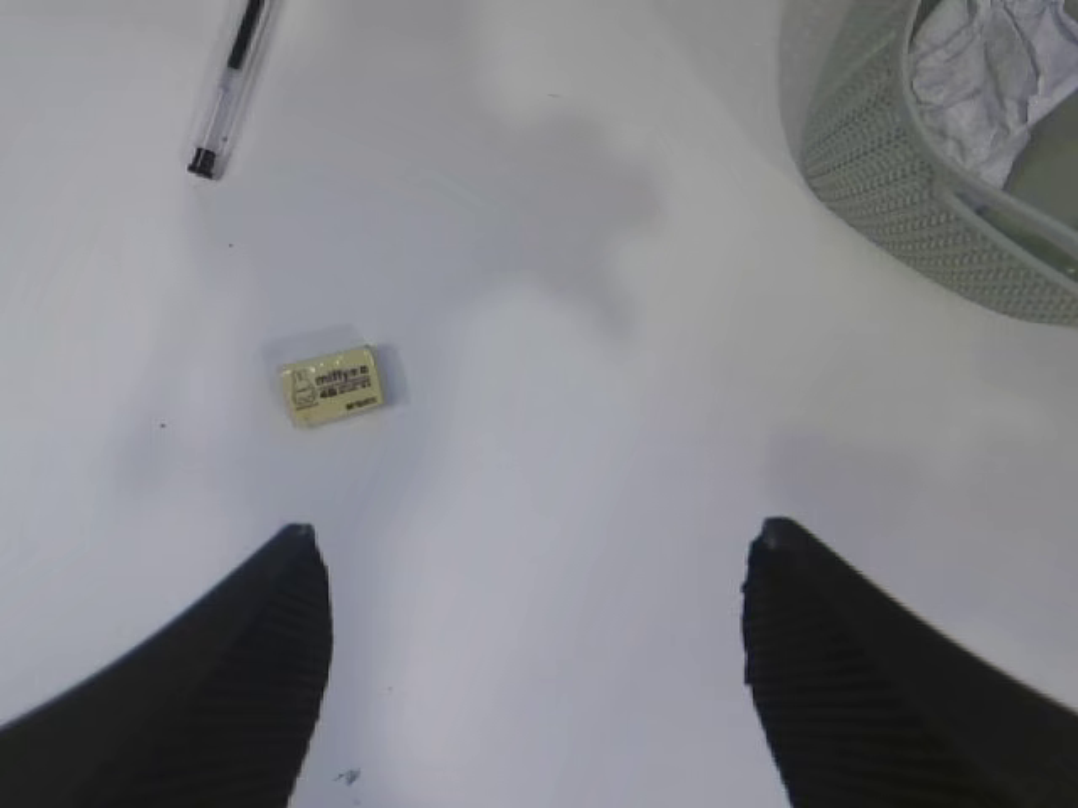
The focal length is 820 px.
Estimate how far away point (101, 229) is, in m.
0.287
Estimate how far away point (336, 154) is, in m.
0.299
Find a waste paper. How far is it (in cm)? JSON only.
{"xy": [977, 69], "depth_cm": 29.4}
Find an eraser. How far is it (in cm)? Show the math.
Position in the image: (332, 384)
Edge pixels: (285, 399), (379, 376)
Apparent size = √((379 − 285)² + (399 − 376)²) = 97 px
Real size ≈ 3.2 cm
Distance from the camera = focal length × real size / apparent size = 820 × 3.2 / 97 = 27.1 cm
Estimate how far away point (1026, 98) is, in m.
0.282
